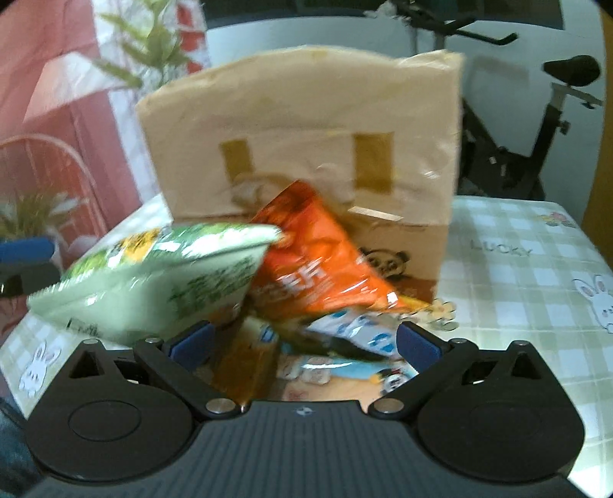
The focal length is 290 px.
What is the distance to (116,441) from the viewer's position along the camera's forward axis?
0.123 feet

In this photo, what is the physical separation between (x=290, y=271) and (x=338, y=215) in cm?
6.2

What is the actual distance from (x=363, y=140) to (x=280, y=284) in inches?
4.47

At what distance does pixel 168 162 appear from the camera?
247 mm

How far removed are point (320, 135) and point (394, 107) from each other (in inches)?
2.18

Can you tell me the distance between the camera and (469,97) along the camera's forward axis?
1077mm

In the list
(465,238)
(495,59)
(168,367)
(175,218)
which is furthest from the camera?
(495,59)

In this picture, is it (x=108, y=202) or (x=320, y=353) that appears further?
(x=108, y=202)

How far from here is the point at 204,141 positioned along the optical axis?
218mm

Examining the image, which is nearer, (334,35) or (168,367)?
(168,367)

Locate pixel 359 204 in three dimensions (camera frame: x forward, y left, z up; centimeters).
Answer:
(20.9, -4.1, 3.7)

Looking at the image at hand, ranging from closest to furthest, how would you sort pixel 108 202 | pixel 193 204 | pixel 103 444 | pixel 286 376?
pixel 103 444 < pixel 286 376 < pixel 193 204 < pixel 108 202

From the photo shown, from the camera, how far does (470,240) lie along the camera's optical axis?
321 millimetres

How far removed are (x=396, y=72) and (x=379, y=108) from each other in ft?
0.089

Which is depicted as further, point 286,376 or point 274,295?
point 274,295

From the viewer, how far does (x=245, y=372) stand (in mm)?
195

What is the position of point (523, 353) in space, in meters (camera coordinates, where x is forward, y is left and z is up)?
(0.068, -0.070, -0.031)

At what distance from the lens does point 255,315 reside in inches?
9.09

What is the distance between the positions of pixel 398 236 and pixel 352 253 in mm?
45

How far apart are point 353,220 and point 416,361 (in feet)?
0.448

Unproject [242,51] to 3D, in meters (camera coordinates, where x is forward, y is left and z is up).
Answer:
(0.933, 0.254, 0.827)

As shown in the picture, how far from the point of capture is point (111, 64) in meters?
0.431

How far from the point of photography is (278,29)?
941 mm
